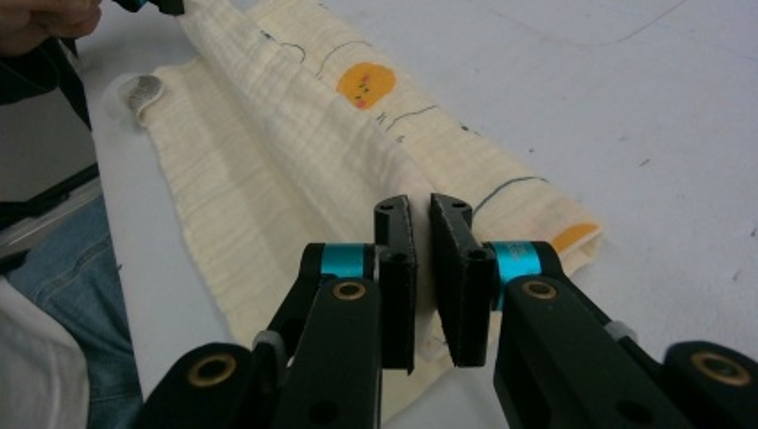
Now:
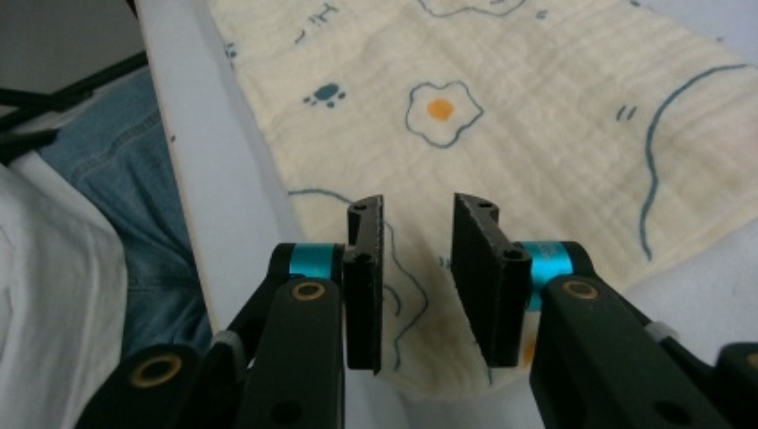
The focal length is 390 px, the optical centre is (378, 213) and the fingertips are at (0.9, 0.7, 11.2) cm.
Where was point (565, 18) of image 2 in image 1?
[416, 141]
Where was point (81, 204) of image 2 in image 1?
[46, 324]
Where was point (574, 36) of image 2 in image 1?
[421, 156]
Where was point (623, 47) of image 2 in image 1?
[454, 163]
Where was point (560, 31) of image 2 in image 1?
[412, 152]
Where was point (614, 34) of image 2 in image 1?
[448, 154]
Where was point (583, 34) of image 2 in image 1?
[427, 154]
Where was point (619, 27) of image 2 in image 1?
[452, 148]
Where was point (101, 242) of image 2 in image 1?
[63, 358]
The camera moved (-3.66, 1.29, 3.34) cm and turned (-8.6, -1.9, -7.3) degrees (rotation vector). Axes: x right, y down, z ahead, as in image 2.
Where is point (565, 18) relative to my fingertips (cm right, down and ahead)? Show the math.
Same point in image 1: (416, 141)
Lens distortion: small
With the camera's turn undone = (416, 141) rotated by (8.6, 1.9, 7.3) degrees = (444, 85)
Shift in x = 444 − 565 = -121 px
Pixels from centre = 444 − 378 = 66 px
Depth = (focal length × move right − pixels from centre × move ahead) / shift = (390 × (-3.66) − 66 × 3.34) / (-121) = (-1427.4 − 220.44) / (-121) = -1647.84 / (-121) = 13.6 cm
Right of the camera = (x − centre x) × depth / focal length = (565 − 378) × 13.6 / 390 = 6.5 cm
Down from the camera = (y − centre y) × depth / focal length = (18 − 213) × 13.6 / 390 = -6.8 cm
From the fingertips = (right, down, depth) − fingertips = (6.5, -6.8, 13.6) − (0.9, 0.7, 11.2) = (5.6, -7.5, 2.4) cm
Between the fingers? no
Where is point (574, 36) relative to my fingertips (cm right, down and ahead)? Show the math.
Same point in image 1: (421, 156)
Lens distortion: small
With the camera's turn undone = (421, 156) rotated by (8.6, 1.9, 7.3) degrees = (447, 101)
Shift in x = 447 − 574 = -127 px
Pixels from centre = 447 − 378 = 69 px
Depth = (focal length × move right − pixels from centre × move ahead) / shift = (390 × (-3.66) − 69 × 3.34) / (-127) = (-1427.4 − 230.46) / (-127) = -1657.86 / (-127) = 13.1 cm
Right of the camera = (x − centre x) × depth / focal length = (574 − 378) × 13.1 / 390 = 6.6 cm
Down from the camera = (y − centre y) × depth / focal length = (36 − 213) × 13.1 / 390 = -5.9 cm
From the fingertips = (right, down, depth) − fingertips = (6.6, -5.9, 13.1) − (0.9, 0.7, 11.2) = (5.7, -6.6, 1.9) cm
Between the fingers? no
